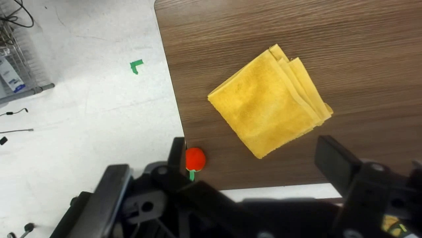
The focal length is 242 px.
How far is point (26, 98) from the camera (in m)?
1.42
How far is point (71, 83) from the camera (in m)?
1.34
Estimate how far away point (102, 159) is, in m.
1.51
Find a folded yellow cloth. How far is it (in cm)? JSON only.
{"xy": [266, 104], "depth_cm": 49.5}
